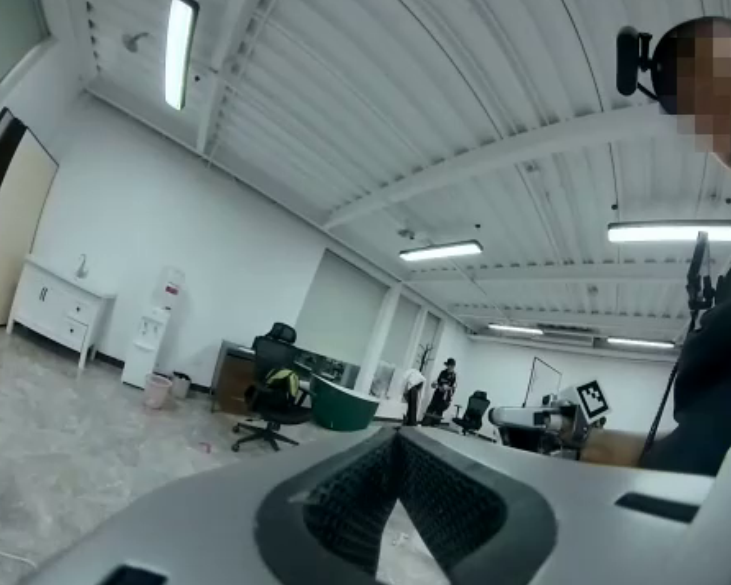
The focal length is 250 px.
[INFO] more remote of the point at [271, 258] and the point at [299, 428]: The point at [271, 258].
[INFO] the point at [328, 213] distance to camera: 3.70 m.
[INFO] distance from the point at [197, 276] to the point at [333, 428]: 2.84 m.
[INFO] the point at [472, 218] distance to camera: 2.60 m.
[INFO] range to the point at [541, 362]: 2.65 m.
[INFO] camera range to the point at [197, 276]: 2.89 m.
[INFO] depth reading for the point at [333, 428]: 3.46 m.
[INFO] the point at [271, 258] distance from the point at [541, 362]: 3.92 m.
